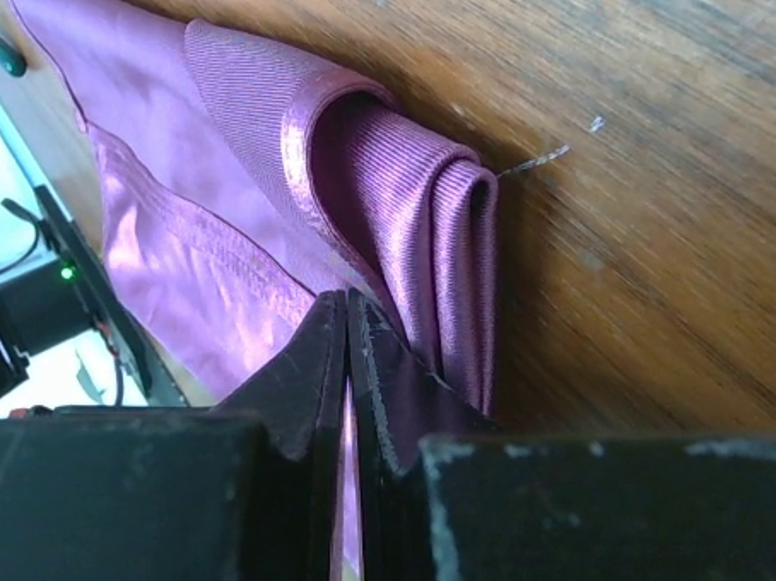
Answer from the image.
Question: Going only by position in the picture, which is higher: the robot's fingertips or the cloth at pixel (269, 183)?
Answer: the cloth at pixel (269, 183)

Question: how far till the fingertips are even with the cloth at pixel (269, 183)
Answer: 1.1 cm

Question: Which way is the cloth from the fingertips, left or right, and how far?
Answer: 1.6 cm left

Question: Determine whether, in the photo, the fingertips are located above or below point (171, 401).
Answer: above

